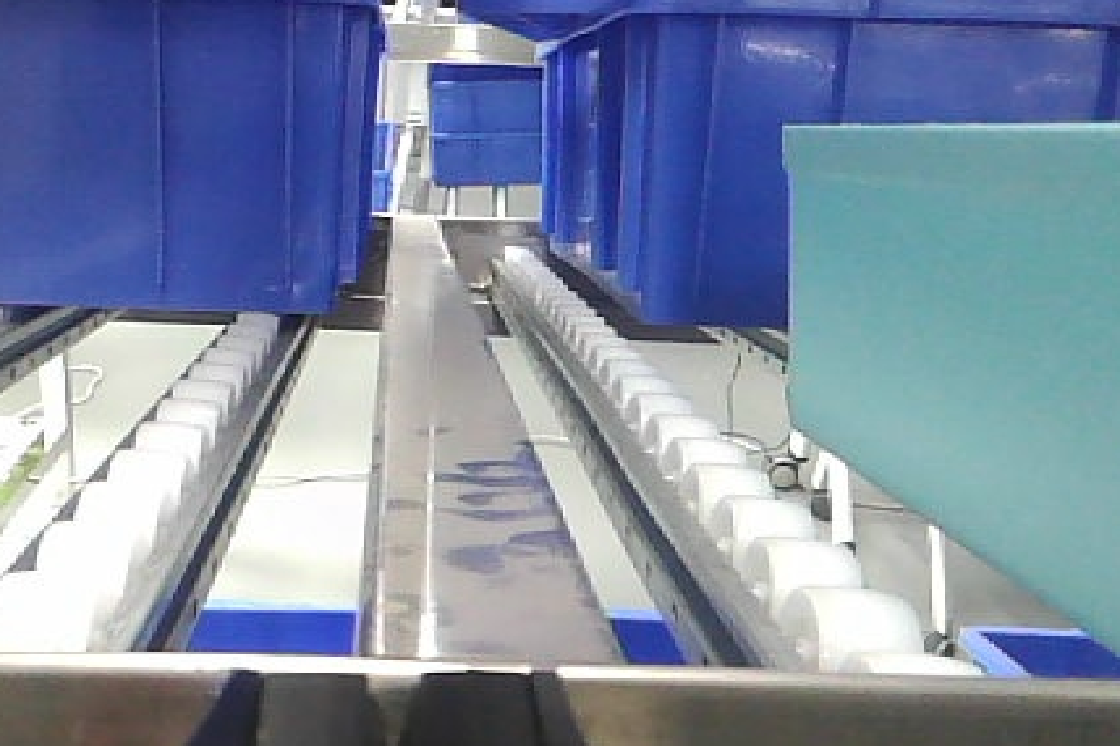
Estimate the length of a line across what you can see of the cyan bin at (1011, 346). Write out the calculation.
Actual span ~ 10.2 cm
Opposite edges: (1011, 126), (1011, 577)
Apparent span = 577 - 126 = 451 px
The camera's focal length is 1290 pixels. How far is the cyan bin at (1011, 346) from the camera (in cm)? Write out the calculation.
Distance from the camera = focal length * actual span / apparent span = 1290 * 10.2 / 451 = 29.2 cm
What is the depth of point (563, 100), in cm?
108.6
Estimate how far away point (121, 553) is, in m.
0.337
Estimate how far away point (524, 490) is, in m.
0.357
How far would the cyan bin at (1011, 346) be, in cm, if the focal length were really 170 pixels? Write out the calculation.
Distance from the camera = focal length * actual span / apparent span = 170 * 10.2 / 451 = 3.8 cm
